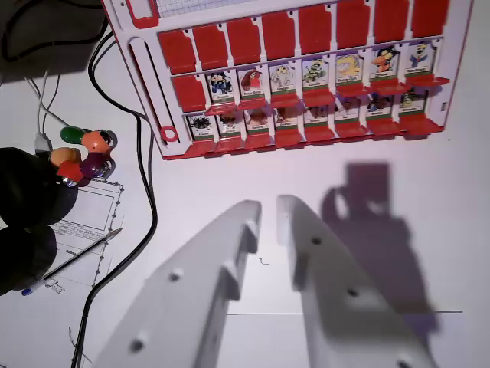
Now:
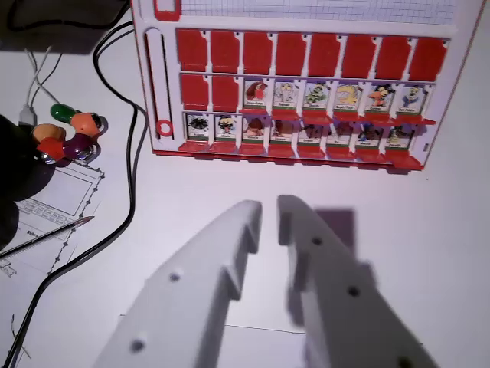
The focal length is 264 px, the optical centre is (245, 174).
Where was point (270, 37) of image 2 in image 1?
[254, 21]
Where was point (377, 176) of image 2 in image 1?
[395, 145]
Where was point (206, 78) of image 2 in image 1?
[198, 77]
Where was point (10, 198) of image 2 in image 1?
[44, 223]
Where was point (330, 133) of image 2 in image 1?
[337, 109]
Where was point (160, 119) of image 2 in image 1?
[163, 125]
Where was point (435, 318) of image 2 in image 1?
[469, 282]
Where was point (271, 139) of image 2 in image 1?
[276, 125]
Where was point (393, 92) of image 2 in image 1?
[398, 53]
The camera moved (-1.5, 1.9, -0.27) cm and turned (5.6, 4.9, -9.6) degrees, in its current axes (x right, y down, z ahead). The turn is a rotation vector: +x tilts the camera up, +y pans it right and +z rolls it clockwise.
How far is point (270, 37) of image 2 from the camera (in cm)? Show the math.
In image 1: (254, 21)
Lens distortion: small
With the camera's turn undone = (254, 21) rotated by (-5.6, -4.9, 9.6) degrees = (254, 56)
Shift in y = 56 - 37 = 19 px
Pixels from centre = 56 - 174 = -118 px
Depth = (focal length × move down - pixels from centre × move ahead) / shift = (264 × 1.9 - (-118) × (-0.27)) / 19 = (501.6 - 31.86) / 19 = 469.74 / 19 = 24.7 cm
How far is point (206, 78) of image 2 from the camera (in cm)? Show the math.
In image 1: (198, 77)
Lens distortion: small
With the camera's turn undone = (198, 77) rotated by (-5.6, -4.9, 9.6) degrees = (191, 96)
Shift in y = 96 - 78 = 18 px
Pixels from centre = 96 - 174 = -78 px
Depth = (focal length × move down - pixels from centre × move ahead) / shift = (264 × 1.9 - (-78) × (-0.27)) / 18 = (501.6 - 21.06) / 18 = 480.54 / 18 = 26.7 cm
